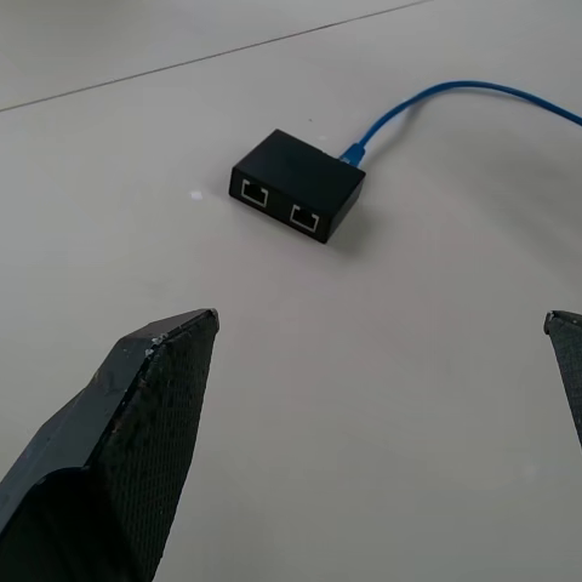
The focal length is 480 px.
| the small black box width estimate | 0.056 meters |
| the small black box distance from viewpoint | 0.227 meters |
